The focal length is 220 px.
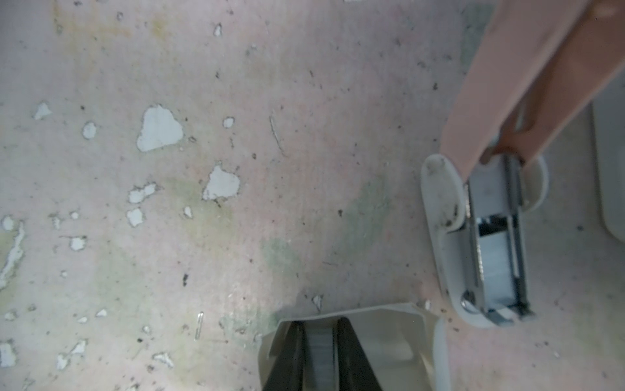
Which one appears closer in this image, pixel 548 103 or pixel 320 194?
pixel 548 103

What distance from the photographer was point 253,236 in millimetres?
97

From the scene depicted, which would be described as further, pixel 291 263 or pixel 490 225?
pixel 291 263

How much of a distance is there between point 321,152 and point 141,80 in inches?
3.29

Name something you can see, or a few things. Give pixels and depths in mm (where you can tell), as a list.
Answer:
- cream cardboard tray (389, 335)
- staples (319, 358): 85 mm
- stapler (490, 253): 76 mm

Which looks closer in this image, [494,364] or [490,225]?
[490,225]

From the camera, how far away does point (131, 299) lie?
0.10 meters

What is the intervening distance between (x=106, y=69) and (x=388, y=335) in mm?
161

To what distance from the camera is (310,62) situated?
92 millimetres

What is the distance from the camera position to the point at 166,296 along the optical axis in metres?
0.10

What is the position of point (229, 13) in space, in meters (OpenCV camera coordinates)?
(-0.037, -0.075, 0.092)

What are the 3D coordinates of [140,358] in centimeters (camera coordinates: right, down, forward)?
(-8.3, 6.7, 10.2)

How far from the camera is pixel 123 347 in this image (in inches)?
4.01

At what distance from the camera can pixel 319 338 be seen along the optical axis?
0.290 feet

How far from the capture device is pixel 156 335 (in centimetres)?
10.1

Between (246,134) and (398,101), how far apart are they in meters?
0.07

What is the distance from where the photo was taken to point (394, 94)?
9.1 cm

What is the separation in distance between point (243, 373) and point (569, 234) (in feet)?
0.50
